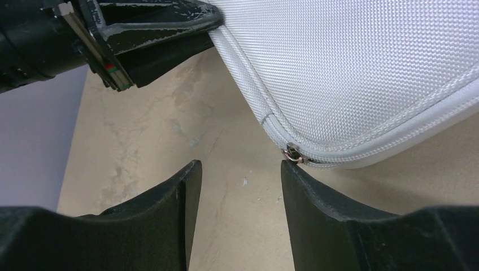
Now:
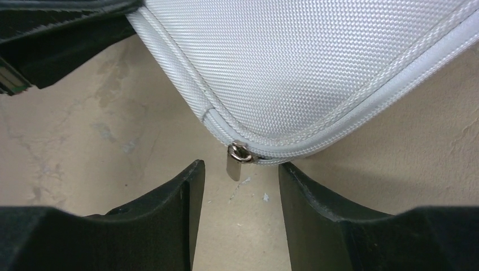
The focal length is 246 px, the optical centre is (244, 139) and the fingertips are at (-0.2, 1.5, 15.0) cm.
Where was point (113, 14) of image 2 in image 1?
[199, 31]
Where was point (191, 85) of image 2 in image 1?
[256, 92]
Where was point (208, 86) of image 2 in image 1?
[269, 94]
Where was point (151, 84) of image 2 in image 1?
[219, 88]
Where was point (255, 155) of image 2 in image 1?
[305, 157]
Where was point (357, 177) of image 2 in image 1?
[408, 195]
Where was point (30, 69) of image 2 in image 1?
[135, 72]
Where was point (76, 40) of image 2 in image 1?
[169, 51]
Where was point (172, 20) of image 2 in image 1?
[245, 36]
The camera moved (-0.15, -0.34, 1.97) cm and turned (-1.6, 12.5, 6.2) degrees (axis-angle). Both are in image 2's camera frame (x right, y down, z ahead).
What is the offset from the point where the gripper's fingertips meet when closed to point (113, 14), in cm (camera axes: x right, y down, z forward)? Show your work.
In image 1: (199, 31)
Lens distortion: small
Without the rotation = (199, 31) rotated by (1.6, -12.5, -6.2) degrees = (126, 23)
Parallax in x = 126 - 113 = 13 px
Pixels from centre = 126 - 244 = -118 px
Depth = (focal length * move right - pixels from centre * move ahead) / parallax = (246 * (-0.15) - (-118) * 1.97) / 13 = (-36.9 - (-232.46)) / 13 = 195.56 / 13 = 15.0 cm
Right of the camera = (x - centre x) * depth / focal length = (113 - 244) * 15.0 / 246 = -8.0 cm
Down from the camera = (y - centre y) * depth / focal length = (14 - 139) * 15.0 / 246 = -7.6 cm
Offset = (right, down, depth) - fingertips = (-8.0, -7.6, 15.0) - (-0.2, 1.5, 15.0) = (-7.8, -9.1, 0.0) cm
Between the fingers? no
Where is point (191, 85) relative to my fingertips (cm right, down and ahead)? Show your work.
In image 1: (256, 92)
Lens distortion: small
Without the rotation = (256, 92) rotated by (1.6, -12.5, -6.2) degrees = (196, 86)
Parallax in x = 196 - 191 = 5 px, too small to triangulate
Depth ≈ 13.1 cm
Right of the camera = (x - centre x) * depth / focal length = (191 - 244) * 13.1 / 246 = -2.8 cm
Down from the camera = (y - centre y) * depth / focal length = (85 - 139) * 13.1 / 246 = -2.9 cm
Offset = (right, down, depth) - fingertips = (-2.8, -2.9, 13.1) - (-0.2, 1.5, 15.0) = (-2.6, -4.4, -1.9) cm
Between the fingers? no
